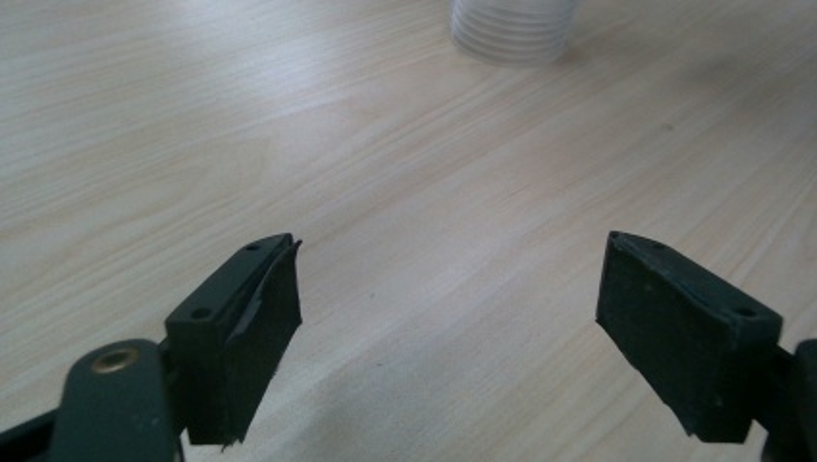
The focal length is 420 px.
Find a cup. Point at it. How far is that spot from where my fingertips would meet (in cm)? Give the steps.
Where the fingertips would meet: pixel (444, 259), depth ≈ 11.4 cm
Cup: pixel (505, 31), depth ≈ 22.0 cm
Forward = object depth - fingertip depth = 22.0 - 11.4 = 10.6 cm
Right of the fingertips ≈ 4.2 cm
Down from the fingertips ≈ -11.3 cm
Distance = √(forward² + right² + down²) = √(10.6² + 4.2² + (-11.3)²) = 16.1 cm
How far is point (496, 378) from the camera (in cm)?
13.7
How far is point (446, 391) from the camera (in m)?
0.133
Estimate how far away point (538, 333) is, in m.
0.146
